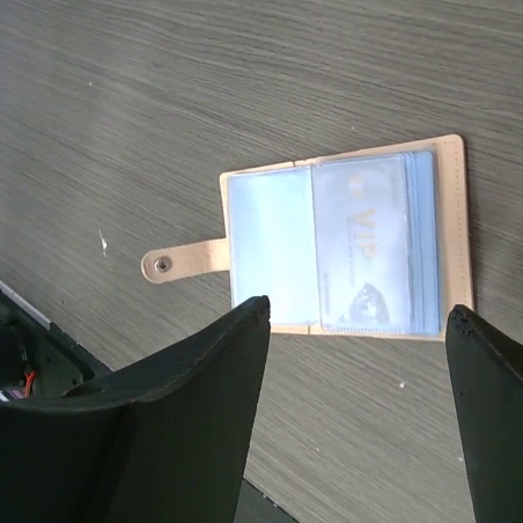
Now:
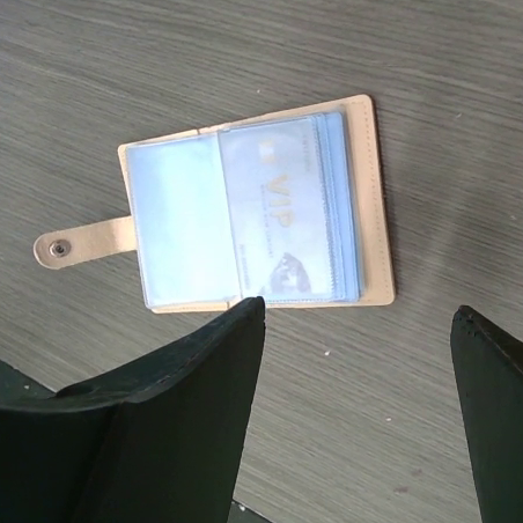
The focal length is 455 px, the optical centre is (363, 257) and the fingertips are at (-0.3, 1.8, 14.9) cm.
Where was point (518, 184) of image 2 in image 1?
out of view
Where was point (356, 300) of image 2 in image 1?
[435, 334]
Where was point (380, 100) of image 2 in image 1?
[472, 140]
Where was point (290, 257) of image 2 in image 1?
[371, 288]
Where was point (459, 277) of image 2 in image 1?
out of view
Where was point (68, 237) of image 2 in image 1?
[170, 255]
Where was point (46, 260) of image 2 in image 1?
[151, 275]
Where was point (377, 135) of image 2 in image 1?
[467, 175]
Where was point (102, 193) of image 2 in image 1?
[202, 216]
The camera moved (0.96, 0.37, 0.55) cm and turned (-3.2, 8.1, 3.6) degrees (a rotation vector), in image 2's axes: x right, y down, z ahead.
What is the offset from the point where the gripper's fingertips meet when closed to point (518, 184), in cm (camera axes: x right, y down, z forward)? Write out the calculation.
Match in image 1: out of view, so can't triangulate
Depth: about 20.5 cm
Right of the camera = (x - centre x) * depth / focal length = (518 - 363) * 20.5 / 455 = 7.0 cm
Down from the camera = (y - centre y) * depth / focal length = (184 - 257) * 20.5 / 455 = -3.3 cm
From the fingertips = (right, down, depth) - fingertips = (7.0, -3.3, 20.5) - (-0.3, 1.8, 14.9) = (7.3, -5.1, 5.6) cm
Would the fingertips close on that exact spot? no
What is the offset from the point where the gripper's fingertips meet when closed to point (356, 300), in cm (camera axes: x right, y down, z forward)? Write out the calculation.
Match in image 1: (435, 334)
Lens distortion: small
Without the rotation = (435, 334) rotated by (3.2, -8.1, -3.6) degrees = (374, 305)
Disparity in x = 374 - 356 = 18 px
Pixels from centre = 374 - 363 = 11 px
Depth = (focal length * move right - pixels from centre * move ahead) / disparity = (455 * 0.96 - 11 * 0.55) / 18 = (436.8 - 6.05) / 18 = 430.75 / 18 = 23.9 cm
Right of the camera = (x - centre x) * depth / focal length = (356 - 363) * 23.9 / 455 = -0.4 cm
Down from the camera = (y - centre y) * depth / focal length = (300 - 257) * 23.9 / 455 = 2.3 cm
From the fingertips = (right, down, depth) - fingertips = (-0.4, 2.3, 23.9) - (-0.3, 1.8, 14.9) = (-0.1, 0.5, 9.0) cm
Would the fingertips close on that exact spot? no
